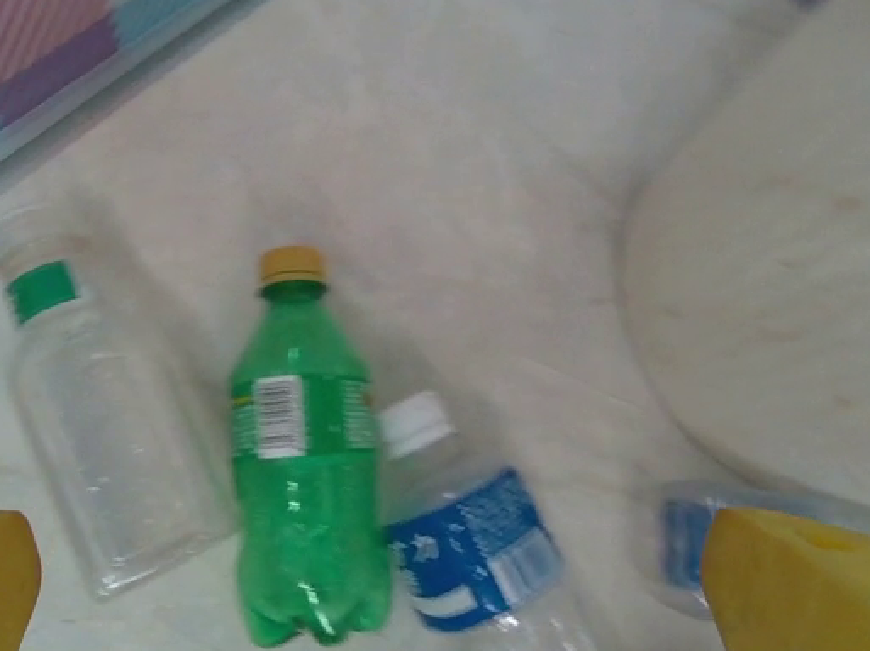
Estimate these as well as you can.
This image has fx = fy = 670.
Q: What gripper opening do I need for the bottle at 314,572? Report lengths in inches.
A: 2.3 inches
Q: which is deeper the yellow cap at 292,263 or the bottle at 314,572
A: the yellow cap
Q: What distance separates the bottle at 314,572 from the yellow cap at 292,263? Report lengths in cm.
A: 12.6 centimeters
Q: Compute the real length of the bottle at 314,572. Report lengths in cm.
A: 15.8 centimeters
